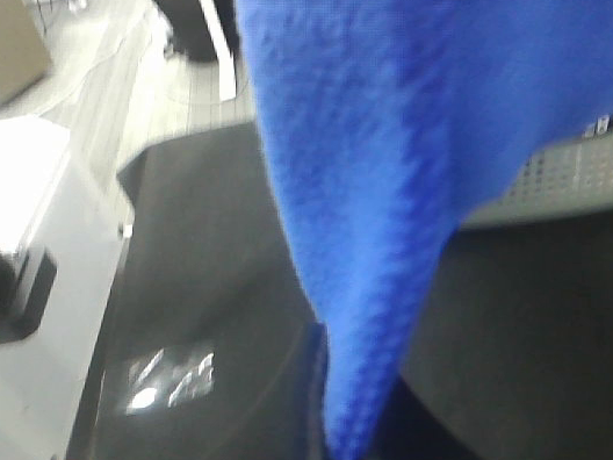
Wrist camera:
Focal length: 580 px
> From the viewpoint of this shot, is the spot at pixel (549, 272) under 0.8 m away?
Yes
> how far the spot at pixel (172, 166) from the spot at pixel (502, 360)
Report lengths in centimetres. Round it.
37
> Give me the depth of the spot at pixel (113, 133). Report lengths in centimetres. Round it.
181
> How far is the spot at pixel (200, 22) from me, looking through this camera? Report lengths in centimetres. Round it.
187
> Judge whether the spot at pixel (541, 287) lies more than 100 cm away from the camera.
No
